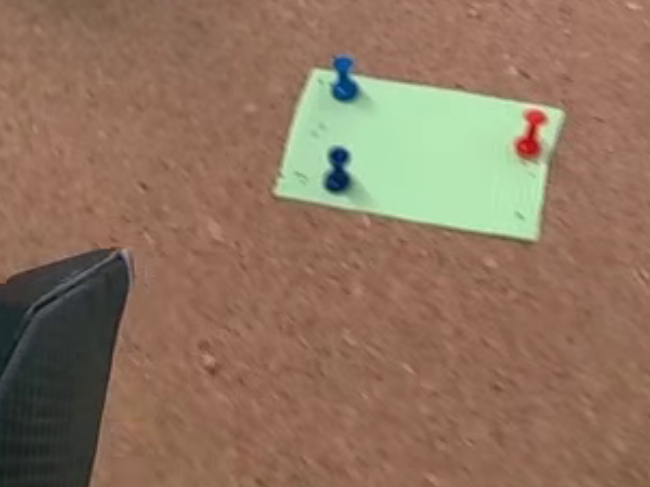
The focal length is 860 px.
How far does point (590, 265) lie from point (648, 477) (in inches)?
2.27

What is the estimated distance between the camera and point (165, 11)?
0.28 m

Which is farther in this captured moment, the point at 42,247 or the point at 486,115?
the point at 486,115

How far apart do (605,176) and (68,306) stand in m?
0.20

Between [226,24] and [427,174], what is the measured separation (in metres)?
0.09

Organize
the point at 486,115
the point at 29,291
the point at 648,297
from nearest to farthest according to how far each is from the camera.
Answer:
the point at 29,291, the point at 648,297, the point at 486,115

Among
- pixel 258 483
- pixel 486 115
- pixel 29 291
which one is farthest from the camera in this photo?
pixel 486 115

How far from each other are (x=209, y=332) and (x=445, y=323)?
5.9 centimetres

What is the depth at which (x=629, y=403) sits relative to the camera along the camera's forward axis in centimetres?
20.6

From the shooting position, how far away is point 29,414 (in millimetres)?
75

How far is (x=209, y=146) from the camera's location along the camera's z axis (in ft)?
0.82

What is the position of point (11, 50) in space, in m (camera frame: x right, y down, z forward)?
(-0.102, -0.062, 0.272)

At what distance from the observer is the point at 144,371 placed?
0.21 m

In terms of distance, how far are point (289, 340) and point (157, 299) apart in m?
0.04

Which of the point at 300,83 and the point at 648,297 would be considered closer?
the point at 648,297

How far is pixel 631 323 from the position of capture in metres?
0.22

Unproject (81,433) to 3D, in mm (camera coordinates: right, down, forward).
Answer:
(-25, 19, 88)

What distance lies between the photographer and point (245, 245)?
0.23 m

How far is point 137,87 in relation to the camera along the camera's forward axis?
0.26m

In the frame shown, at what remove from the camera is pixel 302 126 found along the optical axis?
0.26 m

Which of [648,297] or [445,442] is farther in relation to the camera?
[648,297]

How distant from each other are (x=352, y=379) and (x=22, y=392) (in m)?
0.14

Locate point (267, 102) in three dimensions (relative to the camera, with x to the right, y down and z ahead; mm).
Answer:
(-18, -43, 261)
